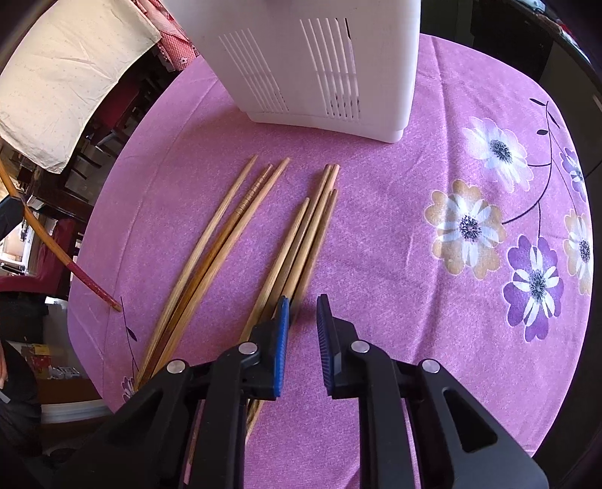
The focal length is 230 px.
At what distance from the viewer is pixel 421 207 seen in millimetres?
129

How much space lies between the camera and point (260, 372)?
0.072 metres

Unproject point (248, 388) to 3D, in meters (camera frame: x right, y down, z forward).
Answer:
(-0.017, 0.047, 0.066)

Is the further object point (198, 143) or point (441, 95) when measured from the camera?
point (198, 143)

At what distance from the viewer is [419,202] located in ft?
0.428

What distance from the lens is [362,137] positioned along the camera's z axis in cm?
15.3

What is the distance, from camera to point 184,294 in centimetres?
15.4

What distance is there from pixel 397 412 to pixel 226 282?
13.0cm

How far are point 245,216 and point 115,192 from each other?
225 mm

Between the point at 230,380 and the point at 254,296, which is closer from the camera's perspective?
the point at 230,380

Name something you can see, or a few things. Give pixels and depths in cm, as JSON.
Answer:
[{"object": "loose chopsticks", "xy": [237, 232], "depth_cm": 15.4}, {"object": "white holder", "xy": [301, 56], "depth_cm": 9.5}]

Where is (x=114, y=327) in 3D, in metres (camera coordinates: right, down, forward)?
(-0.193, 0.083, 0.175)

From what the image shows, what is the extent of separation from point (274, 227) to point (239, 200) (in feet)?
0.121

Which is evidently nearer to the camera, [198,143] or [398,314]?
[398,314]

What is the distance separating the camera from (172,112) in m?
0.239

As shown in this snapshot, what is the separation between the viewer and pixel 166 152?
8.35 inches

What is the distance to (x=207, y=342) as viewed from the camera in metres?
0.144

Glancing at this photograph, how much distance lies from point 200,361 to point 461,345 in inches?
6.78
